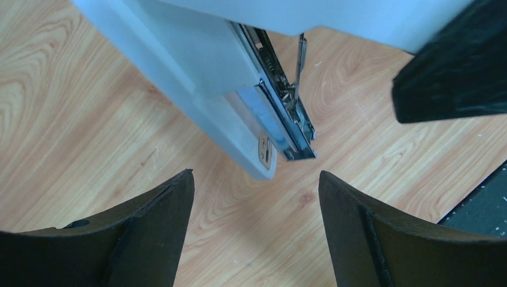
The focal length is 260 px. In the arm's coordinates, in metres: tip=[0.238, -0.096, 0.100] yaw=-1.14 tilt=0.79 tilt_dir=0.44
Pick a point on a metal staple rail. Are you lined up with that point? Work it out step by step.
Metal staple rail: pixel (281, 113)
Going straight down, the gripper lands at: (256, 154)
Gap right in the picture ≈ 0.008 m
Gap up in the picture ≈ 0.035 m
Picture right, in the arm's axes = (cos(yaw), sin(yaw)) = (cos(-1.14), sin(-1.14)) = (0.418, -0.909)
Picture up, in the arm's axes = (-sin(yaw), cos(yaw)) = (0.909, 0.418)
Move = gap right * picture right + gap up * picture up = 0.008 * (0.418, -0.909) + 0.035 * (0.909, 0.418) = (0.035, 0.007) m
New position = tip + move = (0.238, -0.096) + (0.035, 0.007) = (0.273, -0.089) m
Distance to move = sqrt(0.035^2 + 0.007^2) = 0.036 m
Lined up (within 0.02 m)? 0.036 >= 0.02, so no
